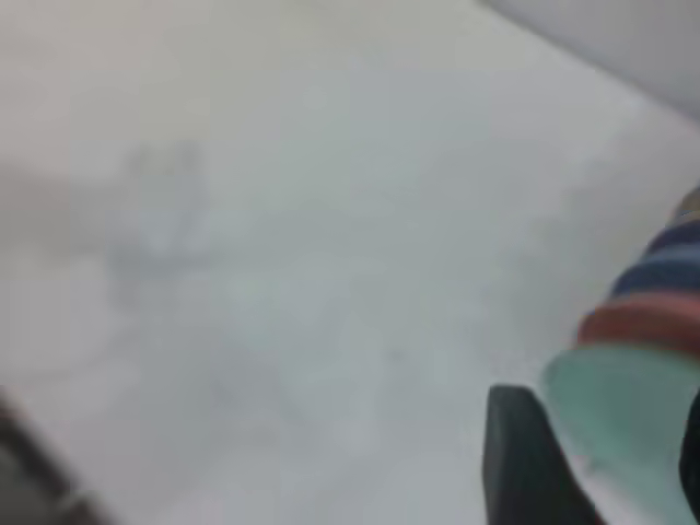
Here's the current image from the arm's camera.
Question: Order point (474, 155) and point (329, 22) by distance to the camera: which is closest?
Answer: Point (474, 155)

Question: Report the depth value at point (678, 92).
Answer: 573mm

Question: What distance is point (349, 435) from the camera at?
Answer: 497mm

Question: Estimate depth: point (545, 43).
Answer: 625mm

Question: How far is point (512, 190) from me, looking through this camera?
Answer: 563mm

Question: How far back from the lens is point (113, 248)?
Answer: 592mm

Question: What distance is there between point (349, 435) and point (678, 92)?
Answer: 401mm

